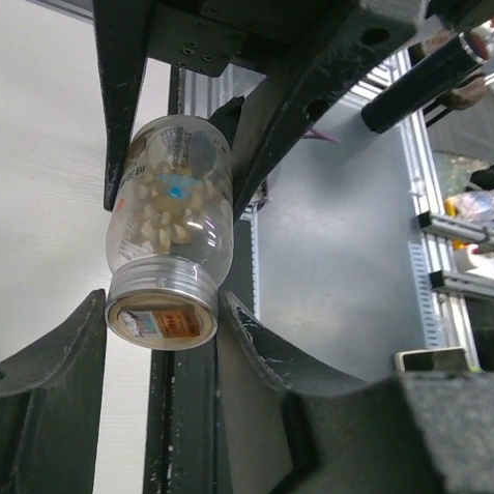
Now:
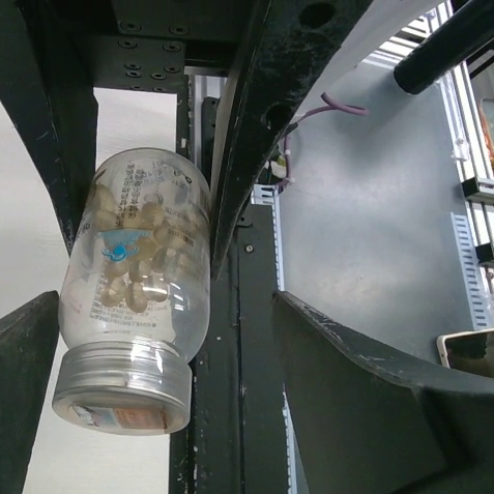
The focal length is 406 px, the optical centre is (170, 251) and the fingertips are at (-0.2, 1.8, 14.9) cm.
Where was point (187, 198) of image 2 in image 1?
[224, 164]
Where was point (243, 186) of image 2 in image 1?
[271, 162]
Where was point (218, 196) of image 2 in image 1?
[249, 167]
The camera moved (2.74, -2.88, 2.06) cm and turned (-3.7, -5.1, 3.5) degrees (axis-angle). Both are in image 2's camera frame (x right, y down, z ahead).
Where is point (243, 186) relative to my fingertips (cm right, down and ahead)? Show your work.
Same point in image 1: (271, 162)
Lens distortion: small
With the camera's turn undone = (271, 162) rotated by (3.7, 5.1, -3.5) degrees = (306, 124)
Parallax in x = 306 - 243 = 63 px
Pixels from centre = 306 - 170 = 136 px
Depth = (focal length * move right - pixels from centre * move ahead) / parallax = (406 * 2.74 - 136 * 2.06) / 63 = (1112.44 - 280.16) / 63 = 832.28 / 63 = 13.2 cm
Right of the camera = (x - centre x) * depth / focal length = (243 - 170) * 13.2 / 406 = 2.4 cm
Down from the camera = (y - centre y) * depth / focal length = (186 - 251) * 13.2 / 406 = -2.1 cm
Offset = (right, down, depth) - fingertips = (2.4, -2.1, 13.2) - (-0.2, 1.8, 14.9) = (2.6, -3.9, -1.7) cm
Would closing now pinch that exact spot? no
